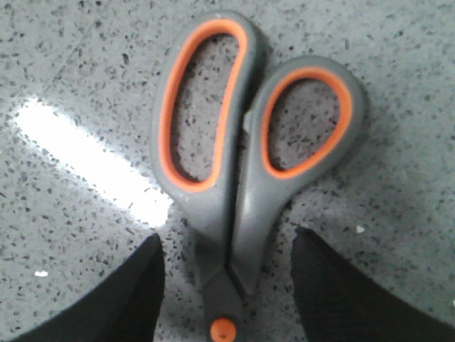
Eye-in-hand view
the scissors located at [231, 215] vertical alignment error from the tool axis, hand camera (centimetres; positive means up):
0.6
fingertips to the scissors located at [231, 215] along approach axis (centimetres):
1.9
